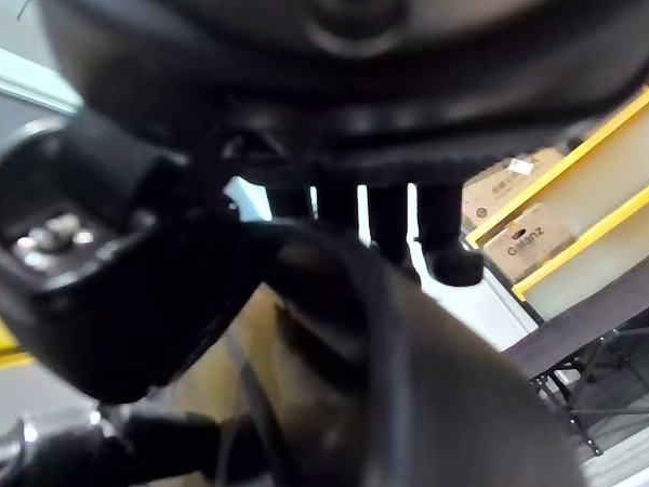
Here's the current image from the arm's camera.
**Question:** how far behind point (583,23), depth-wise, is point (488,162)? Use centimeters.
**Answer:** About 2.2 centimetres

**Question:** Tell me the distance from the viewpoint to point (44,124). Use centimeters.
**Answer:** About 5.7 centimetres

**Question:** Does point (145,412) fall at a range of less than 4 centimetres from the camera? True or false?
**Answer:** False

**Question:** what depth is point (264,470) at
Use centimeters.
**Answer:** About 7.2 centimetres

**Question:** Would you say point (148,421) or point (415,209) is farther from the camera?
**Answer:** Point (415,209)

